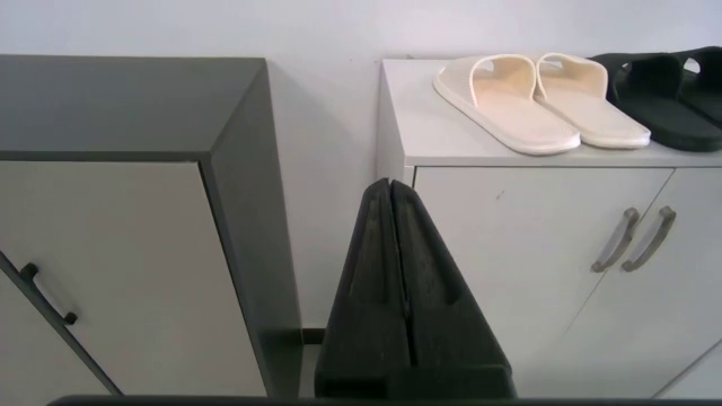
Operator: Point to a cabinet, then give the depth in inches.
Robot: <509, 244>, 14.2 inches
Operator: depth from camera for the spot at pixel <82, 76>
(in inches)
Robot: I'd say 16.4 inches.
